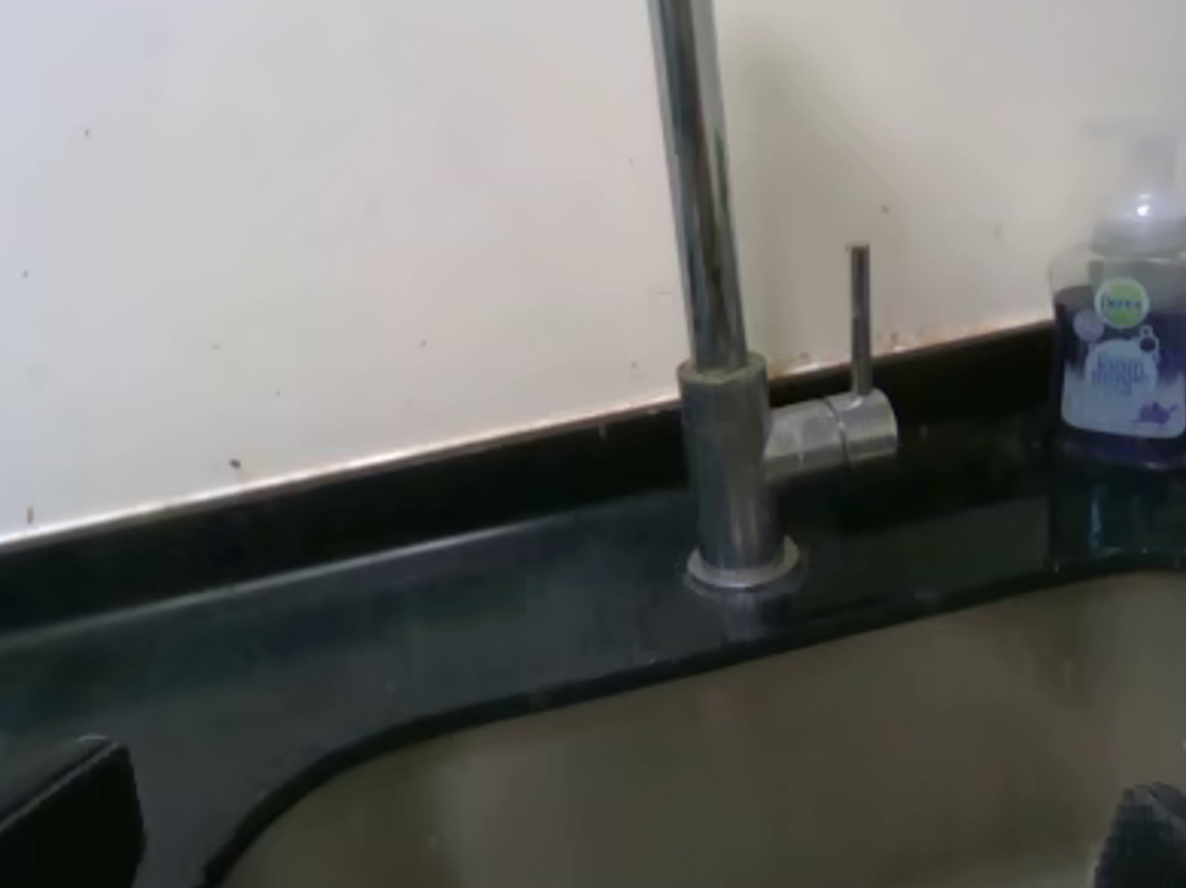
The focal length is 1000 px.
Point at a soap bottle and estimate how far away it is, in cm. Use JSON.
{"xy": [1141, 281], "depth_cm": 48.4}
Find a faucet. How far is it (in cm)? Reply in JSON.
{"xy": [755, 445], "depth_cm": 42.3}
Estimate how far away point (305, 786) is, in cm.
36.9
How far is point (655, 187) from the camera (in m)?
0.485
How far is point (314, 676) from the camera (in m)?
0.423
